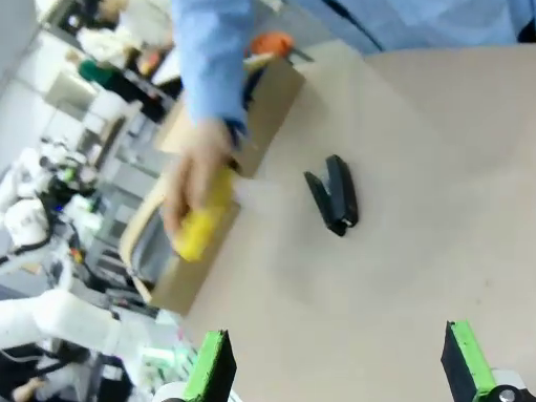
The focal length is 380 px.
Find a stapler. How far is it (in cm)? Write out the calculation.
Pixel: (334, 193)
Opposite edges: (316, 205), (353, 188)
Apparent span = √((353 - 316)² + (205 - 188)²) = 41 px
Physical span ≈ 5.5 cm
Distance = focal length × physical span / apparent span = 380 × 5.5 / 41 = 51.0 cm
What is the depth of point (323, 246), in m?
0.522
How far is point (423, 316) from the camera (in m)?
0.384
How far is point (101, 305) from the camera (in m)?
2.377
